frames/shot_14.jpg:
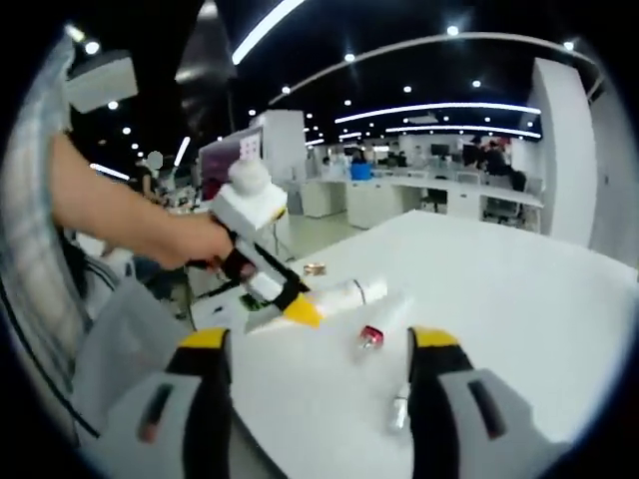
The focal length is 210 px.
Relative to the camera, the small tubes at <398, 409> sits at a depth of seventeen centimetres.
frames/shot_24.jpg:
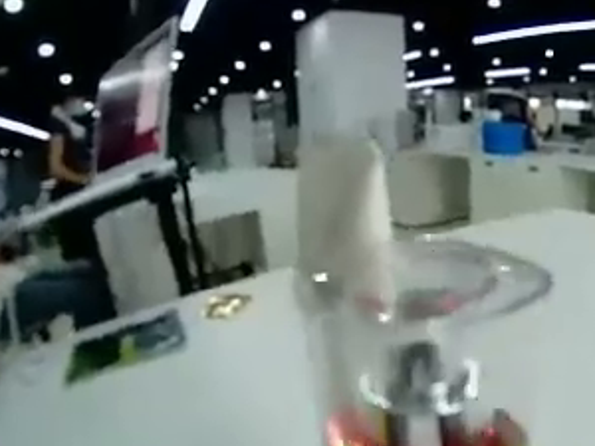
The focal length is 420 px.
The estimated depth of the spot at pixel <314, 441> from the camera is twenty-five centimetres.
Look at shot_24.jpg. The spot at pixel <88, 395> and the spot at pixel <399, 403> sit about thirty-nine centimetres from each other.
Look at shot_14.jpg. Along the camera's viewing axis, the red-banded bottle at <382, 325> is twenty-nine centimetres out.
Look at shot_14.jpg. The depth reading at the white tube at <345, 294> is twenty-four centimetres.
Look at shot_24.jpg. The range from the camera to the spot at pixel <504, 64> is five hundred seven centimetres.
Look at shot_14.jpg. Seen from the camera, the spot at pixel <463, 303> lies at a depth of thirty-five centimetres.
